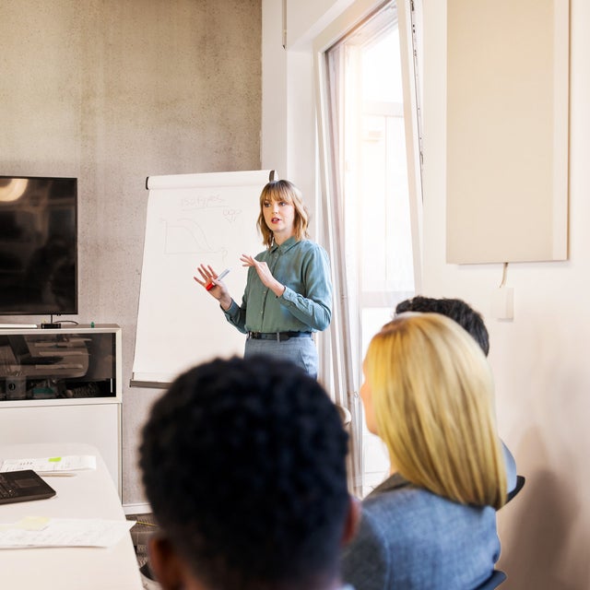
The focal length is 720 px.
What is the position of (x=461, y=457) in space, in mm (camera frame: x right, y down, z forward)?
(237, 232, 1030)

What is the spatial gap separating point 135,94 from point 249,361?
4012 mm

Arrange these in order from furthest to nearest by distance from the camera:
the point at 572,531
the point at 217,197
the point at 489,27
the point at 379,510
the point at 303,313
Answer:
1. the point at 217,197
2. the point at 303,313
3. the point at 489,27
4. the point at 572,531
5. the point at 379,510

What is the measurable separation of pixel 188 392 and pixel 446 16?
214 cm

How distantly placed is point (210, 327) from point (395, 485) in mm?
2723

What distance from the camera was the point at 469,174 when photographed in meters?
2.12

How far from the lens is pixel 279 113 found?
4121 mm

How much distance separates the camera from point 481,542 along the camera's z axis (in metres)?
1.08

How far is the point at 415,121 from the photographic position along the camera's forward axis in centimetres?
273

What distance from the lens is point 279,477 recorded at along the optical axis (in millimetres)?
458

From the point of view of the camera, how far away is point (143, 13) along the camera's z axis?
4238mm

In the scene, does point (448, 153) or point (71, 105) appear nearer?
point (448, 153)

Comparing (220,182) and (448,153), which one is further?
(220,182)

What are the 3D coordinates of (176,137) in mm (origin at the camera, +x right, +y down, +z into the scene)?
(-705, -935, 4301)

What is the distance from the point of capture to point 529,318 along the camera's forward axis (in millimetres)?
1882

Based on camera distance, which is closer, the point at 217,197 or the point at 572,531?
the point at 572,531

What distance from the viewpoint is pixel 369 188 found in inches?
130

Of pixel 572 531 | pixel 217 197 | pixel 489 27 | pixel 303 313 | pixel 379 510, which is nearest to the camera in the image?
pixel 379 510

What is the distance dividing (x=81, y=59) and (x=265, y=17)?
1.13 m

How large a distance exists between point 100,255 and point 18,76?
108 cm

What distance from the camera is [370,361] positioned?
1.11m

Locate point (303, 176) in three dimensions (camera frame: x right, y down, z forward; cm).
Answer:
(5, -65, 398)

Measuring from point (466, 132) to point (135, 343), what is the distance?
230 cm
